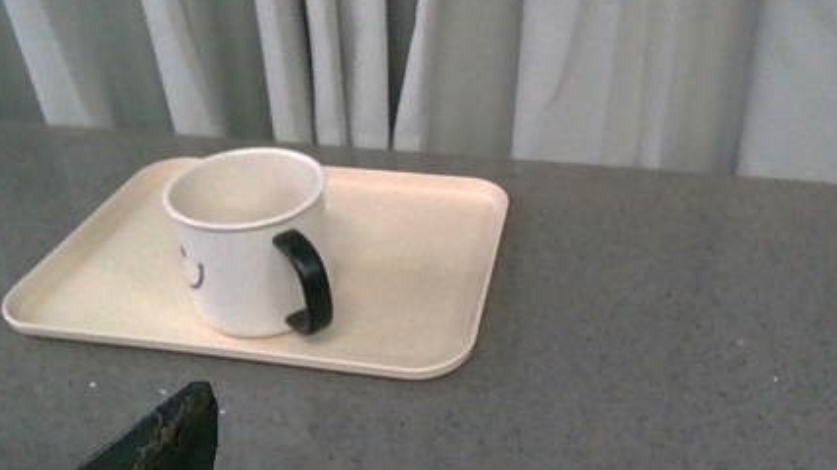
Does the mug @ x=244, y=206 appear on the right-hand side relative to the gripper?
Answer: Nope
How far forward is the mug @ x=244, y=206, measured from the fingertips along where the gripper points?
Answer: About 0.373 meters
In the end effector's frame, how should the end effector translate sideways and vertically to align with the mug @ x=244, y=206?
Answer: 0.161 meters left, then 0.169 meters down
